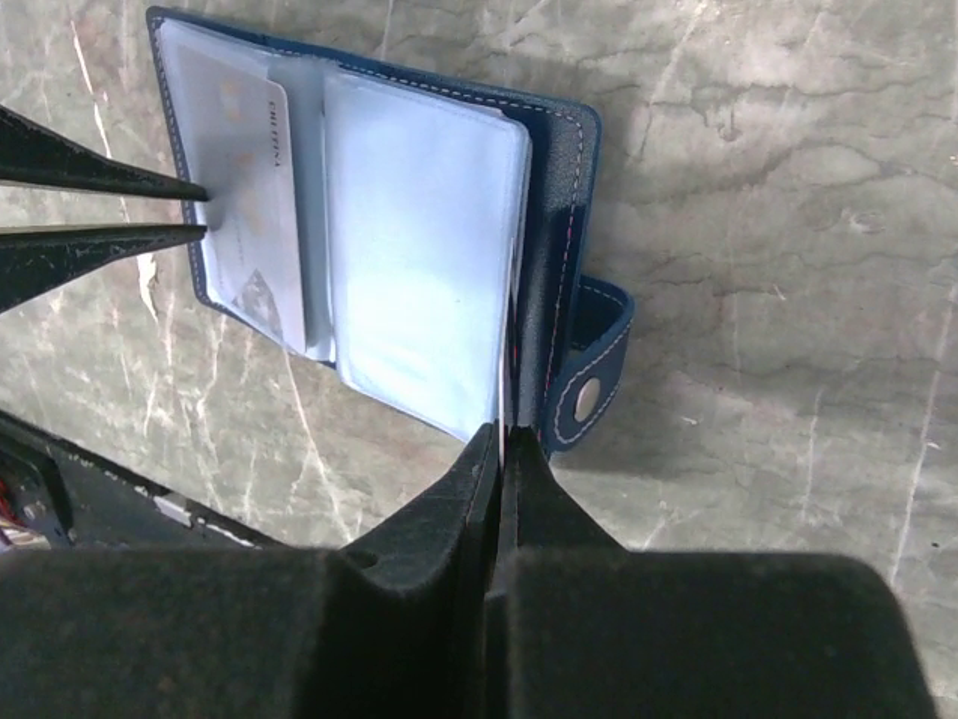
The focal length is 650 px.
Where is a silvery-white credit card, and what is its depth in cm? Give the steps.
Position in the image: (226, 95)
Edge pixels: (217, 39), (274, 339)
Size in the image = sqrt((274 - 217)**2 + (339 - 39)**2) = 305 px
Physical size ~ 8.8 cm
Depth = focal length * physical size / size in the image = 650 * 8.8 / 305 = 18.8 cm
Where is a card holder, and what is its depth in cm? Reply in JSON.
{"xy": [411, 282], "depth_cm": 16.9}
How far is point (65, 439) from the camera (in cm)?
38.7
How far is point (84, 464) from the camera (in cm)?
37.8
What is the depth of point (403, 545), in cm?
7.9
